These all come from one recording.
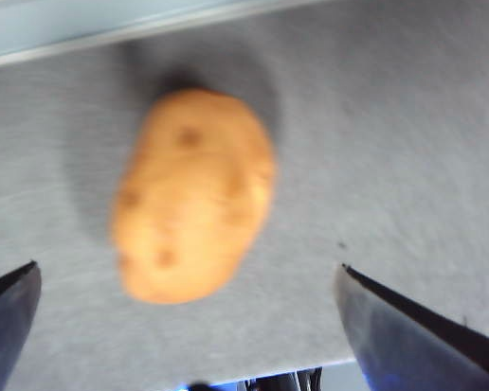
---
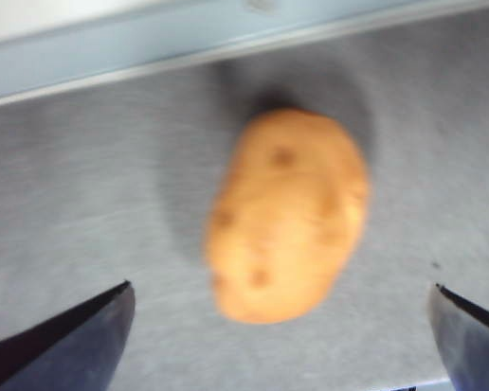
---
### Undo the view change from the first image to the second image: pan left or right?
right

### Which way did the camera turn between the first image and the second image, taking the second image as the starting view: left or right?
right

